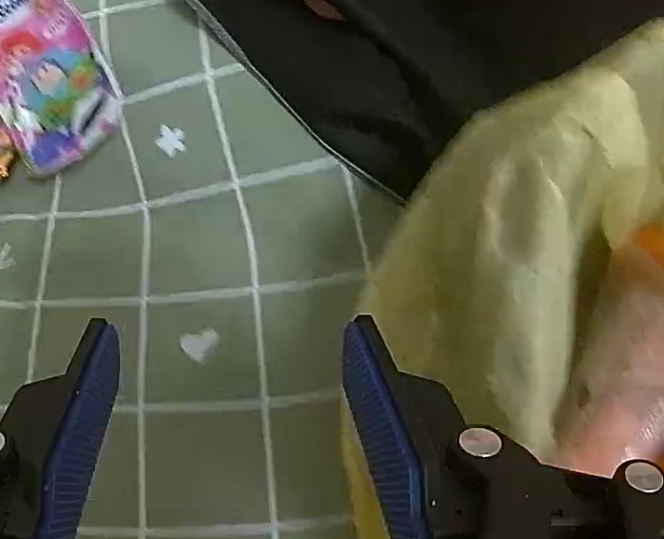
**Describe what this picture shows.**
A black gripper with blue ridged pads is above a green cloth with a white grid pattern, with a yellow bag-like item on the right, a black item at the top and a colorful packet at the upper left.

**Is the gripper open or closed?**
The gripper is open.

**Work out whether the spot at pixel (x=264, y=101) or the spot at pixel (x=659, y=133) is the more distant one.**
When the spot at pixel (x=264, y=101) and the spot at pixel (x=659, y=133) are compared by camera distance, the farther is the spot at pixel (x=264, y=101).

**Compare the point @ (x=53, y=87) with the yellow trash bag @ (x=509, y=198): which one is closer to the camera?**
Looking at the point @ (x=53, y=87) and the yellow trash bag @ (x=509, y=198), the camera sits closer to the yellow trash bag.

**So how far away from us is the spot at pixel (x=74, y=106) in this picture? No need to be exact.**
Judging by eye, the spot at pixel (x=74, y=106) is 25 centimetres from the camera.

